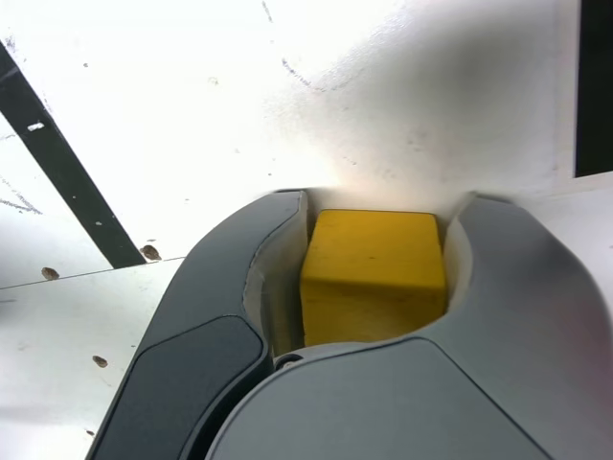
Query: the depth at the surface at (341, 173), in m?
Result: About 0.131 m.
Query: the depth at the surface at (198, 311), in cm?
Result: About 7.8 cm.
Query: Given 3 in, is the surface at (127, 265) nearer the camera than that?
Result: No.
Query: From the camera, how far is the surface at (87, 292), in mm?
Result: About 191 mm.
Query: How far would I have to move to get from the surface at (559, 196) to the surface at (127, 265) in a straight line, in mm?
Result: About 177 mm.
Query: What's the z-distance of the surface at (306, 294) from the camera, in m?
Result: About 0.110 m.
